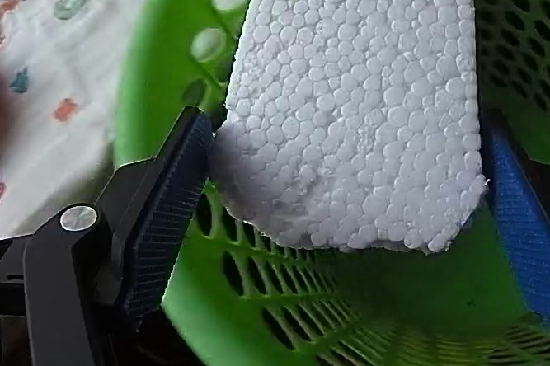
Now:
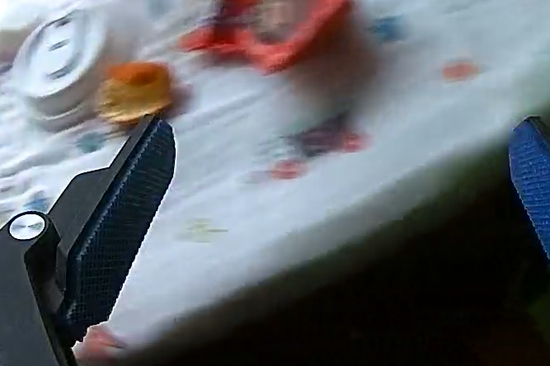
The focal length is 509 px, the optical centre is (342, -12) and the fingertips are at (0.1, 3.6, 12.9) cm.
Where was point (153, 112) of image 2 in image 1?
out of view
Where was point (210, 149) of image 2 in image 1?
out of view
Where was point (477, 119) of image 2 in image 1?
[77, 154]
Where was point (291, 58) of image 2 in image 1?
out of view
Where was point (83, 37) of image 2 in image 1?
out of view
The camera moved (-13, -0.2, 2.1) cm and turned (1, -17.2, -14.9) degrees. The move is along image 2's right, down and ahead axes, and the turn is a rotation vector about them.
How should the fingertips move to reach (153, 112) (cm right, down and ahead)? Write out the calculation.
Same point in image 1: out of view, so can't triangulate
Depth ≈ 24.7 cm
Right of the camera ≈ -9.9 cm
Down from the camera ≈ 6.5 cm
Offset = (right, down, depth) - fingertips = (-9.9, 6.5, 24.7) - (0.1, 3.6, 12.9) = (-10.0, 2.9, 11.8) cm
Would the fingertips close on that exact spot? no
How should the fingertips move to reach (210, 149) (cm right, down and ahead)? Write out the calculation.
Same point in image 1: out of view, so can't triangulate
Depth ≈ 23.0 cm
Right of the camera ≈ -6.4 cm
Down from the camera ≈ 7.8 cm
Offset = (right, down, depth) - fingertips = (-6.4, 7.8, 23.0) - (0.1, 3.6, 12.9) = (-6.5, 4.2, 10.1) cm
Would the fingertips close on that exact spot? no
